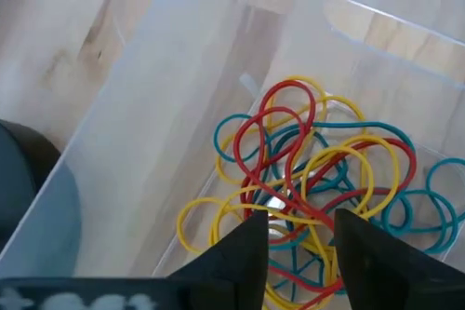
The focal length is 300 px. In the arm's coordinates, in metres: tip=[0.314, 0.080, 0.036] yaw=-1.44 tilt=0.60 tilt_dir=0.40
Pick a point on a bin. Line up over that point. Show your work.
Bin: pixel (164, 140)
Going straight down, the gripper lands at: (309, 226)
Gap right in the image ≈ -0.085 m
Gap up in the image ≈ 0.053 m
Image right, in the arm's axes = (cos(yaw), sin(yaw)) = (cos(-1.44), sin(-1.44)) = (0.130, -0.991)
Image up, in the arm's axes = (-sin(yaw), cos(yaw)) = (0.991, 0.130)
Move = gap right · image right + gap up · image up = -0.085 · (0.130, -0.991) + 0.053 · (0.991, 0.130) = (0.041, 0.091) m
Goal = tip + move = (0.314, 0.080) + (0.041, 0.091) = (0.355, 0.171) m
Length of the move = √(0.041² + 0.091²) = 0.100 m
Already lined up (within 0.02 m)? 0.100 ≥ 0.02, so no
